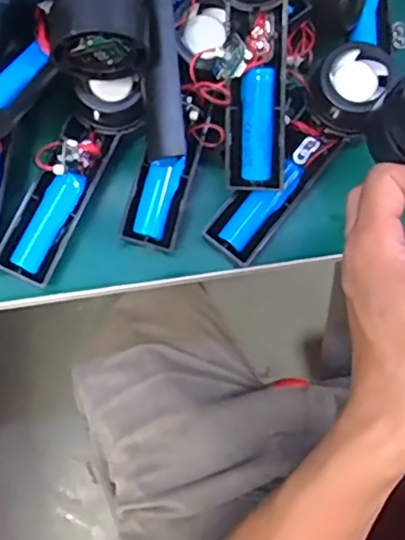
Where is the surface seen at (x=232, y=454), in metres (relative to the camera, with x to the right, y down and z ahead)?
(0.024, 0.150, 0.520)

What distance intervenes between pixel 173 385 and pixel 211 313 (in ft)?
0.37

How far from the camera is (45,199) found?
0.39 m

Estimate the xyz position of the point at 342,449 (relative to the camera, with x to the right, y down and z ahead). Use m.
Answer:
(0.064, 0.082, 0.295)

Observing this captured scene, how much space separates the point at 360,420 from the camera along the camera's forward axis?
0.963ft

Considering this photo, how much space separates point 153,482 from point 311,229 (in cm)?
25.3

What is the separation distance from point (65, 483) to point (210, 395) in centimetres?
58.0

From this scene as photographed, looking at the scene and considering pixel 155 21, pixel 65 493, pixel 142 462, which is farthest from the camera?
pixel 65 493

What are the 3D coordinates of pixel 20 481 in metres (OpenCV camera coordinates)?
(-0.299, 0.346, 1.041)

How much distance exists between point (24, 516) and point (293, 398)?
670 millimetres

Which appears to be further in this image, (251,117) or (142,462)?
(142,462)

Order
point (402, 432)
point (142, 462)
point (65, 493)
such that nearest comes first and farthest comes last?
1. point (402, 432)
2. point (142, 462)
3. point (65, 493)

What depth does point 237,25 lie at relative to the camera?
0.36m

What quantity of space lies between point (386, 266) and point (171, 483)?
1.010ft

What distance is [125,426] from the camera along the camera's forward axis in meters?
0.55

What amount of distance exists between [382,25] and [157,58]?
0.17 metres

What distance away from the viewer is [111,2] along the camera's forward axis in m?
0.32

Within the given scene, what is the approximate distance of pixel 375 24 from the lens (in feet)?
1.38

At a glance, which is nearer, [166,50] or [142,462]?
[166,50]

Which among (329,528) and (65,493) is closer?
(329,528)

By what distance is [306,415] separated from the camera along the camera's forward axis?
54.6 centimetres

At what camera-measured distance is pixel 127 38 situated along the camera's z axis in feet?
1.04

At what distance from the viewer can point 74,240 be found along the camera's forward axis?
410 mm
